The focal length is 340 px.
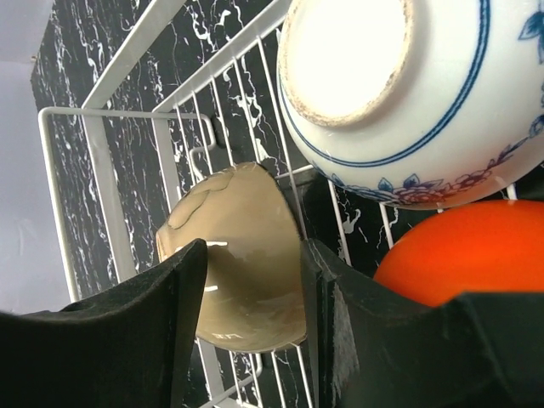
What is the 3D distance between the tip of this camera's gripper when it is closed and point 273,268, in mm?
13

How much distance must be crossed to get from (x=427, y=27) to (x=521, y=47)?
24 mm

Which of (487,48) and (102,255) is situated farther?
(102,255)

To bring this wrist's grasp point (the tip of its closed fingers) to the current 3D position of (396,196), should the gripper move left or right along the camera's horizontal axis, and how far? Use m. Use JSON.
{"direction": "right", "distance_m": 0.054}

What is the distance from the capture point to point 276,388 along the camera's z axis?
1.019 ft

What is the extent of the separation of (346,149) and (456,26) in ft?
0.150

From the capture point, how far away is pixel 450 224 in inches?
4.67

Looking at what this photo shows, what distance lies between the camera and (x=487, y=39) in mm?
84

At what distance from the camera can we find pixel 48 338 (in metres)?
0.044

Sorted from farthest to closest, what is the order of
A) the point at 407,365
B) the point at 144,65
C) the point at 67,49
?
1. the point at 67,49
2. the point at 144,65
3. the point at 407,365

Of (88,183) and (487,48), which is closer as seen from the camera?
(487,48)

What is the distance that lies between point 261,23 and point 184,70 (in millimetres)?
175

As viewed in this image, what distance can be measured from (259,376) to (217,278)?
0.732ft

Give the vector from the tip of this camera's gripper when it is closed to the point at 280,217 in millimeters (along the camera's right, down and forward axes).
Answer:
(12, -12, 4)

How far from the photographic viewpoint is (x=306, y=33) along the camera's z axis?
10.8 centimetres

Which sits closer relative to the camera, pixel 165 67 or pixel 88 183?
pixel 165 67

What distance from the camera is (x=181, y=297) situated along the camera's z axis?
102mm

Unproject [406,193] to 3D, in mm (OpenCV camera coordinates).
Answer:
(47, -5, 118)

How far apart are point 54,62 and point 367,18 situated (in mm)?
744

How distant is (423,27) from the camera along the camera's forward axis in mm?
85

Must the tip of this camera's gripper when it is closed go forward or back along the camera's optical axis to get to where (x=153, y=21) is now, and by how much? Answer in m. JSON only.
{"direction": "forward", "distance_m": 0.020}

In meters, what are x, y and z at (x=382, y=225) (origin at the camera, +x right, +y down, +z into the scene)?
(0.070, 0.012, 0.210)

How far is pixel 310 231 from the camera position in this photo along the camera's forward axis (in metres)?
0.254

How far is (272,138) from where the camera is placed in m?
0.266

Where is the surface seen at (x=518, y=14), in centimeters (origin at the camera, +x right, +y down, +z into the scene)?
(6.1, -4.7, 8.2)

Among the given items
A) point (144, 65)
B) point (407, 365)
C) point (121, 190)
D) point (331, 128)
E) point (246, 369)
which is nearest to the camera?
point (407, 365)

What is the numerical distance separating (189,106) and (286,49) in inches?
9.76
